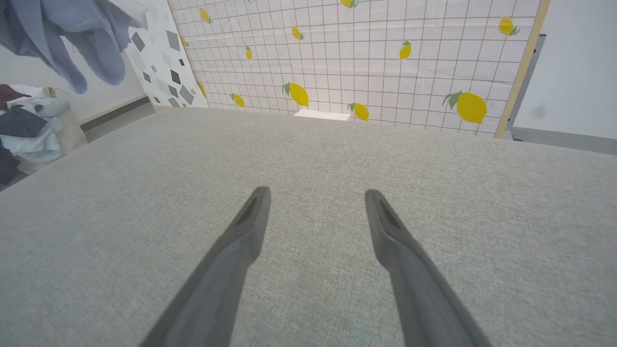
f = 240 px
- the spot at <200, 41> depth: 100.6 cm
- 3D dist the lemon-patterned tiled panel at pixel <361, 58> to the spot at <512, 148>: 59.7 cm
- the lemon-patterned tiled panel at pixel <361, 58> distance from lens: 74.9 cm
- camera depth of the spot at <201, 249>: 18.4 cm
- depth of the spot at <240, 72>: 100.5 cm
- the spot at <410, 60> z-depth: 69.1 cm
